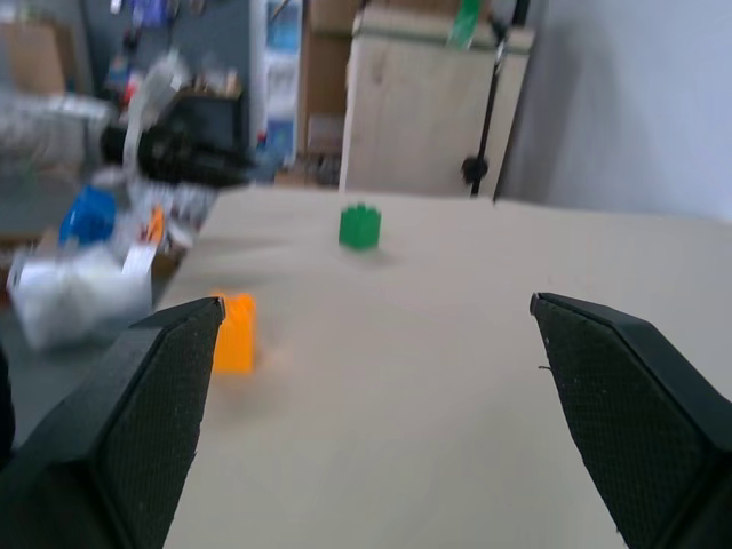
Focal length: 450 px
[request] Is the camera more than 30 mm away from the surface at [637, 514]? (yes/no)
[reply] Yes.
[request] Is the camera more than 200 mm away from the surface at [249, 344]? (yes/no)
[reply] Yes.
[request] Is the camera more than 2000 mm away from the surface at [458, 63]? (yes/no)
[reply] No.
[request] Is the camera more than 200 mm away from the surface at [240, 343]? (yes/no)
[reply] Yes.
[request] Is the camera more than 250 mm away from the surface at [382, 264]? (yes/no)
[reply] Yes.
[request] Is the camera more than 1100 mm away from the surface at [376, 238]? (yes/no)
[reply] No.
